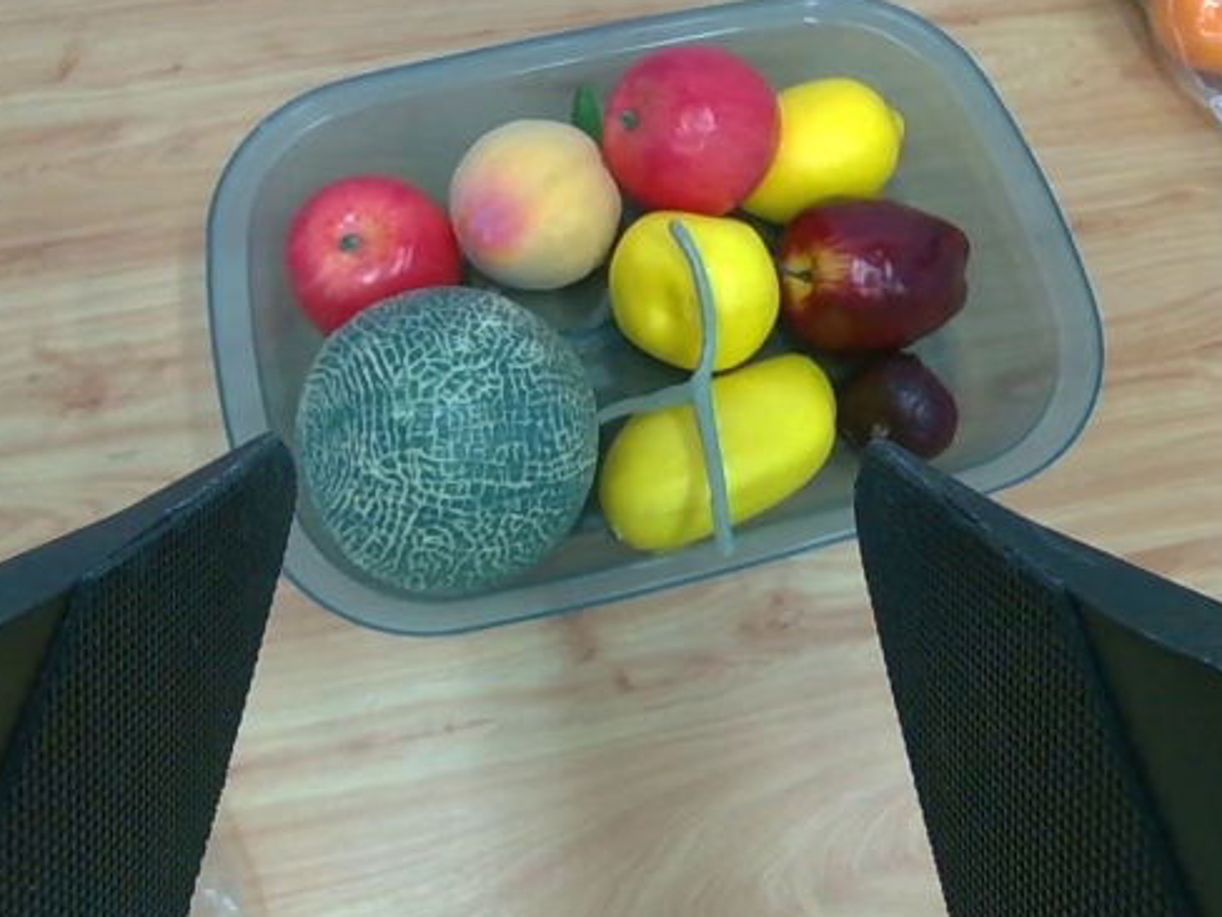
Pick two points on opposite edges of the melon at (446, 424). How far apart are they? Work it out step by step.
Actual size ~ 11.4 cm
Opposite edges: (446, 289), (446, 595)
Size in the image = 595 - 289 = 306 px
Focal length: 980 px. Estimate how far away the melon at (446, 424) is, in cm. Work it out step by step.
Distance = focal length * actual size / size in the image = 980 * 11.4 / 306 = 36.5 cm
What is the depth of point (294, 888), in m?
0.389
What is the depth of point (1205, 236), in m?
0.521
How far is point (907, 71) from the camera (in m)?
0.473
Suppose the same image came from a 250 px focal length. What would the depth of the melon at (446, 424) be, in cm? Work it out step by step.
Distance = focal length * actual size / size in the image = 250 * 11.4 / 306 = 9.3 cm
